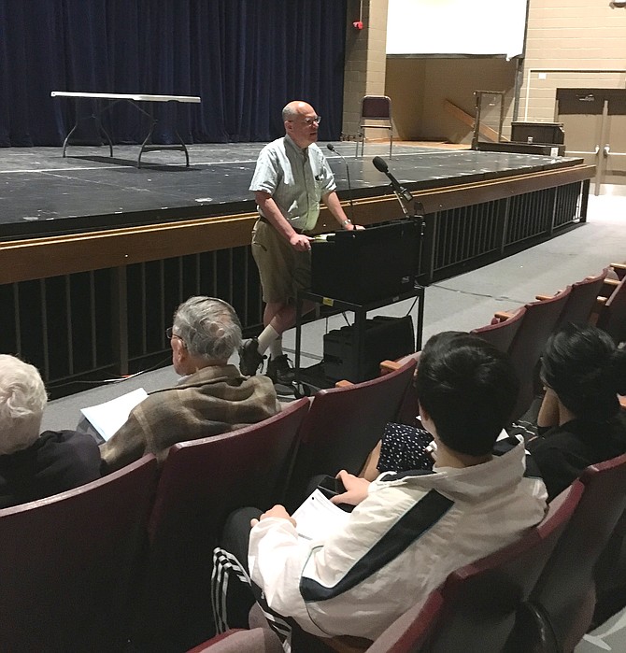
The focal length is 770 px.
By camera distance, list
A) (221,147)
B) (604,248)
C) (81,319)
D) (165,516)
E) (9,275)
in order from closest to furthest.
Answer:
(165,516) → (9,275) → (81,319) → (604,248) → (221,147)

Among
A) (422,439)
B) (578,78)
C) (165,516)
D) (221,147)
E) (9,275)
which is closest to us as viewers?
(165,516)

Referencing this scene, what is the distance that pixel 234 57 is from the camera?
31.0 feet

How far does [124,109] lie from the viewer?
8.41 metres

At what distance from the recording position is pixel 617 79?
10.5 metres

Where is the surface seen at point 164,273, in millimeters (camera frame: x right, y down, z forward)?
(-713, -256, 3688)

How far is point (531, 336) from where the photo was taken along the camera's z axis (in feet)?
8.62

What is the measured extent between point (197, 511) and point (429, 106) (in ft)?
40.2

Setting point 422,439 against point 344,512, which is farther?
point 422,439

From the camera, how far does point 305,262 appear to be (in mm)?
3197

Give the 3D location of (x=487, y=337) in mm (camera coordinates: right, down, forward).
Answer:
(516, 33, 2268)

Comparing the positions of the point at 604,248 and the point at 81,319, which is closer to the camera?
the point at 81,319

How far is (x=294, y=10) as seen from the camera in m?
9.98

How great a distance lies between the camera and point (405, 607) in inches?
41.3

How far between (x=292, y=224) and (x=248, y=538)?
2.04 meters

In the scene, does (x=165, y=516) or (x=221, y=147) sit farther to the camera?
(x=221, y=147)

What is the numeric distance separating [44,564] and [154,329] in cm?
254

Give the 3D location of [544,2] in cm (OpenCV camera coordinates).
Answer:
(328, -460, 1088)

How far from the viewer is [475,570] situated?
94cm

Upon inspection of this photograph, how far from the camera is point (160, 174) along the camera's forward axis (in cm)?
507

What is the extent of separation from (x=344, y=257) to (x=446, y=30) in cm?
945

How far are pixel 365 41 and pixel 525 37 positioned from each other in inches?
94.3

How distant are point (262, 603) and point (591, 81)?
1101 centimetres
